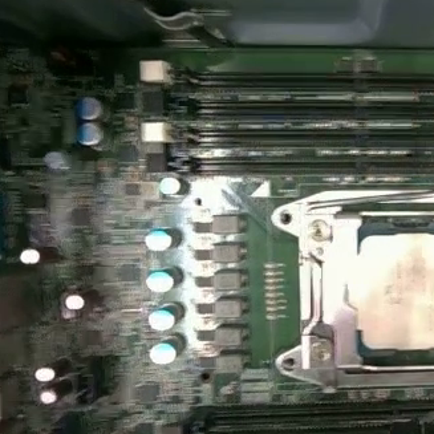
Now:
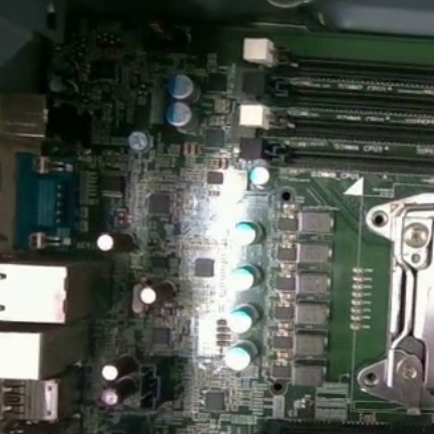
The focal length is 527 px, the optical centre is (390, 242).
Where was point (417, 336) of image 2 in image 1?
[326, 322]
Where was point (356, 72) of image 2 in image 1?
[254, 84]
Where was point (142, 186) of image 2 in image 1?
[63, 202]
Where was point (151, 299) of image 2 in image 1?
[79, 305]
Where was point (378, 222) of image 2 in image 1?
[285, 220]
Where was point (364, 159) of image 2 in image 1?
[267, 164]
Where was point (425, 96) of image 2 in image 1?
[319, 102]
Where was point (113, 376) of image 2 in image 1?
[49, 377]
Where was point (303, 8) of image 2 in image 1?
[197, 28]
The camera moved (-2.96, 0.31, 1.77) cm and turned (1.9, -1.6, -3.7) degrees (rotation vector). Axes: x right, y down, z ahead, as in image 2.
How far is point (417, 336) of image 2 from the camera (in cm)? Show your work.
In image 1: (326, 322)
Lens distortion: small
Without the rotation = (326, 322) rotated by (-1.9, 1.6, 3.7) degrees = (335, 336)
Parallax in x = 335 - 417 = -82 px
Pixels from centre = 335 - 390 = -55 px
Depth = (focal length × move right - pixels from centre × move ahead) / parallax = (527 × (-2.96) - (-55) × 1.77) / (-82) = (-1559.92 - (-97.35)) / (-82) = -1462.57 / (-82) = 17.8 cm
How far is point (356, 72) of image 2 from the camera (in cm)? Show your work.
In image 1: (254, 84)
Lens distortion: small
Without the rotation = (254, 84) rotated by (-1.9, 1.6, 3.7) degrees = (281, 96)
Parallax in x = 281 - 356 = -75 px
Pixels from centre = 281 - 390 = -109 px
Depth = (focal length × move right - pixels from centre × move ahead) / parallax = (527 × (-2.96) - (-109) × 1.77) / (-75) = (-1559.92 - (-192.93)) / (-75) = -1366.99 / (-75) = 18.2 cm
